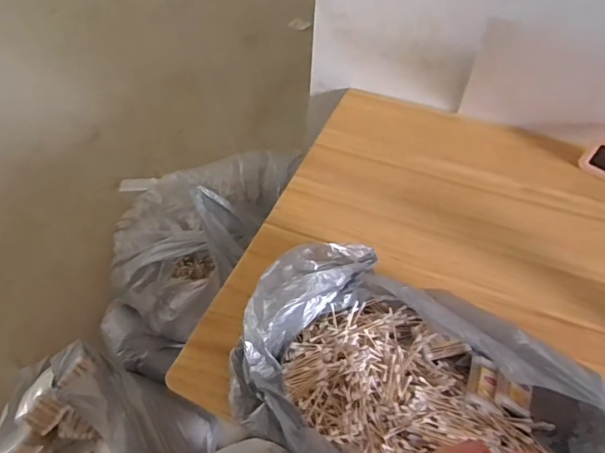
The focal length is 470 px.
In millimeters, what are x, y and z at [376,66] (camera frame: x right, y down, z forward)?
(148, -334, 1088)

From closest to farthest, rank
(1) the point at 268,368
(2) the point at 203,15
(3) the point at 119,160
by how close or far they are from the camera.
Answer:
(1) the point at 268,368, (3) the point at 119,160, (2) the point at 203,15

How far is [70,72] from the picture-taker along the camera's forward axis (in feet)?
6.38

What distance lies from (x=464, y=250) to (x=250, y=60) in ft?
4.94

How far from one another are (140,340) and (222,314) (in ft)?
1.35

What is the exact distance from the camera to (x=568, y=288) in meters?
0.83

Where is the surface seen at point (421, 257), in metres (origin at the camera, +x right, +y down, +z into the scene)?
(0.198, 0.058, 0.850)

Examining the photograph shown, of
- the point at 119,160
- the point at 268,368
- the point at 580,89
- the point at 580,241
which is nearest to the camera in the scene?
the point at 268,368

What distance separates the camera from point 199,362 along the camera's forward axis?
699 mm

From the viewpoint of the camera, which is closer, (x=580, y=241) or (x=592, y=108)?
(x=580, y=241)

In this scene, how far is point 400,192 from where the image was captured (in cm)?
93.0

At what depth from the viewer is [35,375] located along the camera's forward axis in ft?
3.14

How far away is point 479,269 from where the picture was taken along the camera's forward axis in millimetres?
828

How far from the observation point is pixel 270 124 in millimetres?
1916

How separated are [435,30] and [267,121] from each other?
98.5 cm

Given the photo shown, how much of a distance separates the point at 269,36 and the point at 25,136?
44.35 inches

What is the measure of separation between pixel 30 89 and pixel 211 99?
765 millimetres

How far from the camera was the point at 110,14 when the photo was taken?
2.21m

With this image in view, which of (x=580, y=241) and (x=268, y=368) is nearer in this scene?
(x=268, y=368)

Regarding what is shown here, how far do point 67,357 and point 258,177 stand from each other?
74.0cm

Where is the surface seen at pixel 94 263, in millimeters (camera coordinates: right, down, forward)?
(-678, 119, 1441)

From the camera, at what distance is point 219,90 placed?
1951mm

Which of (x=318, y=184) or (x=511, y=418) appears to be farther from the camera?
(x=318, y=184)
